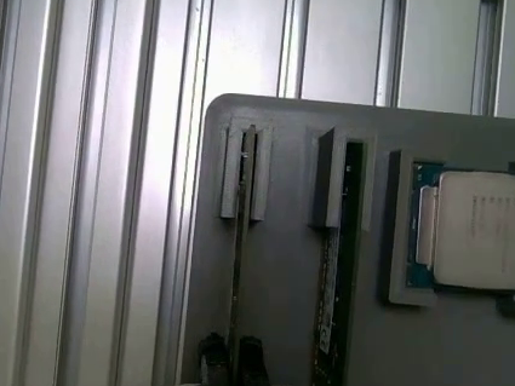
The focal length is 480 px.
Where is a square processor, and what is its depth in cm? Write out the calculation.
Pixel: (480, 224)
Endpoints: (477, 290), (487, 171)
Size in pixels = sqrt((487 - 477)**2 + (290 - 171)**2) = 119 px
Actual size ~ 4.3 cm
Depth = focal length * actual size / size in pixels = 480 * 4.3 / 119 = 17.3 cm
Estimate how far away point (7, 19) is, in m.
0.201
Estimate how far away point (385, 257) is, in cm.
18.1
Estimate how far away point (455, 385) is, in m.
0.181
